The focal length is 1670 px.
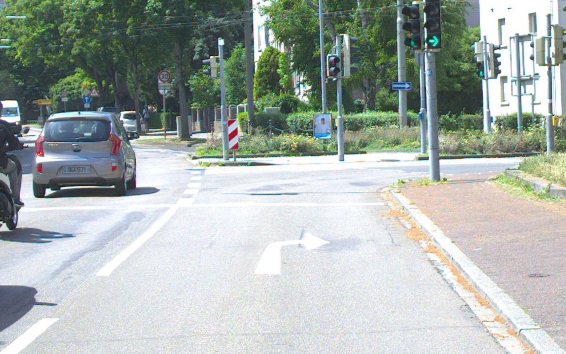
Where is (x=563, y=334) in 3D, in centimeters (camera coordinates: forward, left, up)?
(1104, -186, -104)

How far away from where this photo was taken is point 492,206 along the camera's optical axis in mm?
22864

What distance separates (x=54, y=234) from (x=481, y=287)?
7.62 meters

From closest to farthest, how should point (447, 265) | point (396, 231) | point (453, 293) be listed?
point (453, 293), point (447, 265), point (396, 231)

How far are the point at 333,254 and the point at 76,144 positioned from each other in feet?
38.7

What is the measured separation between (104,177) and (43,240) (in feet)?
28.9

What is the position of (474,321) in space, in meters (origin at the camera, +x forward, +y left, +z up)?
(11.97, -1.38, -1.03)

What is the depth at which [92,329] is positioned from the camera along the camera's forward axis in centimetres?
1181

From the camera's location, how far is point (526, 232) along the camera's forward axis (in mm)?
18268

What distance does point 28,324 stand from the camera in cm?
1214

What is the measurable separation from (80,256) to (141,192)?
37.9 ft

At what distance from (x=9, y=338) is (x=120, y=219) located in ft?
39.2

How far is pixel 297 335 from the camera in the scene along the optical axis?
1135cm

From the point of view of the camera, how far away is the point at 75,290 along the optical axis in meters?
14.3

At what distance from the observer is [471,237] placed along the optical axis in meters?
18.2

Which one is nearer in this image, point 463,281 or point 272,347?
point 272,347

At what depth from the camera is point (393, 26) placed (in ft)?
243

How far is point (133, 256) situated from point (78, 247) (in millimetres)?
1772

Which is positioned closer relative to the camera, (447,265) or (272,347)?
(272,347)

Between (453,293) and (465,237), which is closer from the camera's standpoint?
(453,293)

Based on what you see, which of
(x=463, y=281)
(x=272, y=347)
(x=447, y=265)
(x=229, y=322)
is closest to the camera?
(x=272, y=347)

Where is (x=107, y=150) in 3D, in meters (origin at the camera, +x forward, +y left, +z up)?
(28.44, 2.99, 0.45)

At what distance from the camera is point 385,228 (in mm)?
20794
